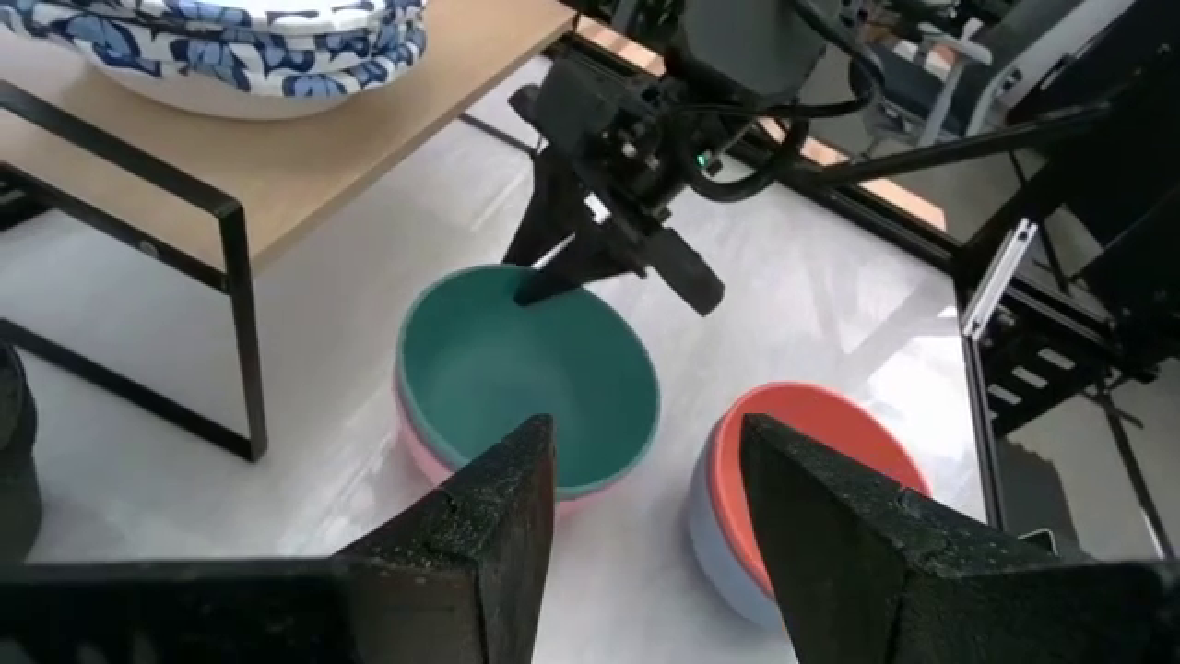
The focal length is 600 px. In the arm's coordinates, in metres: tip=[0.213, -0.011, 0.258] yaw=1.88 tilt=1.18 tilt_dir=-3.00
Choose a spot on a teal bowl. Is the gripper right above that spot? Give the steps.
Teal bowl: pixel (531, 377)
Where the gripper would land: below the picture
Error right in the picture ≈ 0.023 m
Error up in the picture ≈ 0.184 m
Picture right, in the arm's axes = (cos(yaw), sin(yaw)) = (cos(1.88), sin(1.88)) = (-0.304, 0.953)
Picture up, in the arm's axes = (-sin(yaw), cos(yaw)) = (-0.953, -0.304)
Move = error right · picture right + error up · picture up = 0.023 · (-0.304, 0.953) + 0.184 · (-0.953, -0.304) = (-0.182, -0.034) m
New position = tip + move = (0.213, -0.011) + (-0.182, -0.034) = (0.031, -0.045) m
Length of the move = √((-0.182)² + (-0.034)²) = 0.185 m
Lined up (within 0.02 m)? 0.185 ≥ 0.02, so no
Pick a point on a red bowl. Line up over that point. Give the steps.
Red bowl: pixel (836, 419)
Where the gripper would land: below the picture
Error right in the picture ≈ 0.219 m
Error up in the picture ≈ 0.178 m
Picture right, in the arm's axes = (cos(yaw), sin(yaw)) = (cos(1.88), sin(1.88)) = (-0.304, 0.953)
Picture up, in the arm's axes = (-sin(yaw), cos(yaw)) = (-0.953, -0.304)
Move = error right · picture right + error up · picture up = 0.219 · (-0.304, 0.953) + 0.178 · (-0.953, -0.304) = (-0.236, 0.155) m
New position = tip + move = (0.213, -0.011) + (-0.236, 0.155) = (-0.023, 0.144) m
Length of the move = √((-0.236)² + 0.155²) = 0.282 m
Lined up already (within 0.02 m)? 0.282 ≥ 0.02, so no
